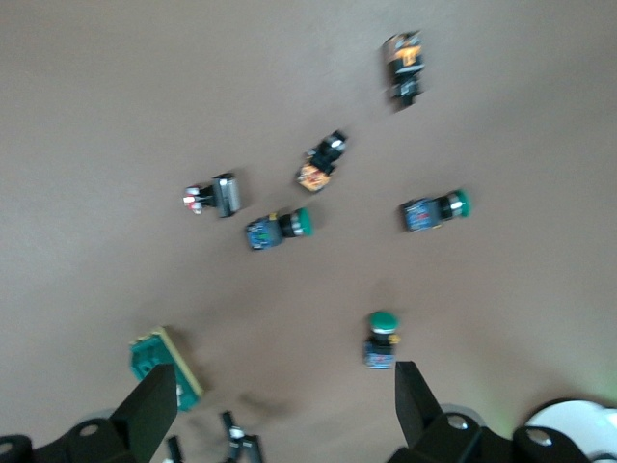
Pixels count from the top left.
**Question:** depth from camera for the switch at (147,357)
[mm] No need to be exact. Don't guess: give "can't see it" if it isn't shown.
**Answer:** 487

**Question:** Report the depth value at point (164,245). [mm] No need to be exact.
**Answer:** 488

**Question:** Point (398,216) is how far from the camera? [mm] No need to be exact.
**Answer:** 492

